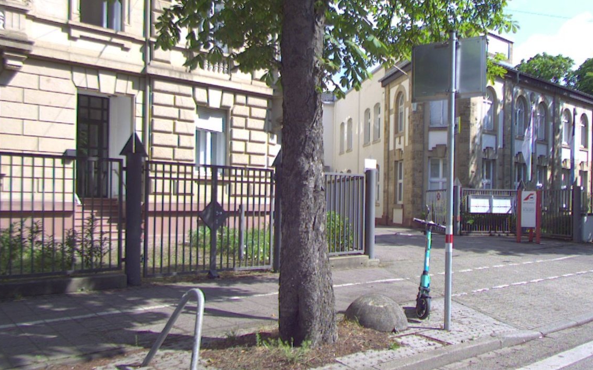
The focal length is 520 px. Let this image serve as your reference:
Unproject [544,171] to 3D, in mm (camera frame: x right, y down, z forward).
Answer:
(14203, -768, 29617)

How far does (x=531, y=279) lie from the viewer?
1025cm

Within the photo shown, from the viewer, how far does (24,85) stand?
41.9 ft

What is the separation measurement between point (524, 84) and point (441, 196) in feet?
25.5

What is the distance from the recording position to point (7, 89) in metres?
12.6

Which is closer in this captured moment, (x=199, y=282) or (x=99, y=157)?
(x=99, y=157)

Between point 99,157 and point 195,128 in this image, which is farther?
point 195,128

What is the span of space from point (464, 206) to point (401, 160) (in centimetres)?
759

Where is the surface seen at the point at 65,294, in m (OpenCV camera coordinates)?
(-3.29, 1.50, 7.47)

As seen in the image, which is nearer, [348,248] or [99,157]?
[99,157]

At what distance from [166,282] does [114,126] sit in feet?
28.6

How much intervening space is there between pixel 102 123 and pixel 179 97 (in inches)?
104

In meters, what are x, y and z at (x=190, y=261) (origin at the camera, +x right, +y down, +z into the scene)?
(-2.18, 1.55, 10.87)

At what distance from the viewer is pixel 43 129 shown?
42.7ft

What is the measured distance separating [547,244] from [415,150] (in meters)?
9.42

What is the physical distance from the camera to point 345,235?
1164 cm

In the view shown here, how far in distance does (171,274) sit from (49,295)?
6.49 feet

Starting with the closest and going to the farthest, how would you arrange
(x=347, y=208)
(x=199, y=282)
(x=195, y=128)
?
(x=199, y=282) < (x=347, y=208) < (x=195, y=128)

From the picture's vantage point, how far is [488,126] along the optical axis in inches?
1019

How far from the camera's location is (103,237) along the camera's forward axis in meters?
8.44

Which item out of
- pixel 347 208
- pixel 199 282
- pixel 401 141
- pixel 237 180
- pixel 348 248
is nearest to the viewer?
pixel 199 282

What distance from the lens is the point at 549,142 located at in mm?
29474

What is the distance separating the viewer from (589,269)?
39.3 ft
